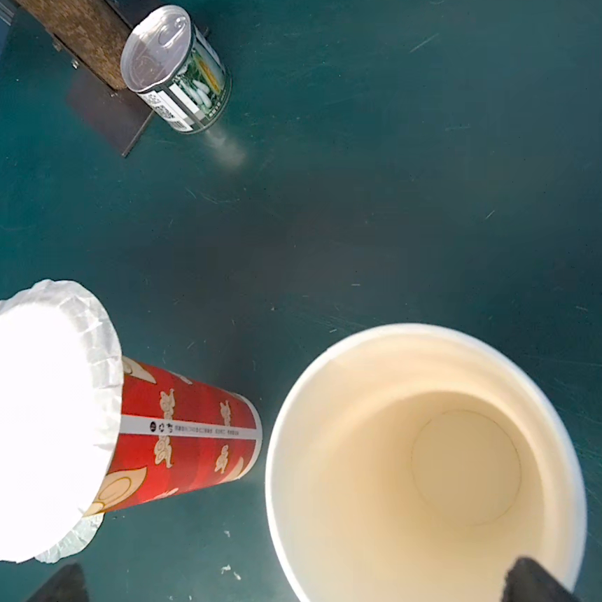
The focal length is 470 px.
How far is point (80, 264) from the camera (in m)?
0.472
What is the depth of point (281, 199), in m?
0.384
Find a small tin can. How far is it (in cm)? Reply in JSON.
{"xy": [176, 71], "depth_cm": 38.2}
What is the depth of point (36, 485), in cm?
19.3
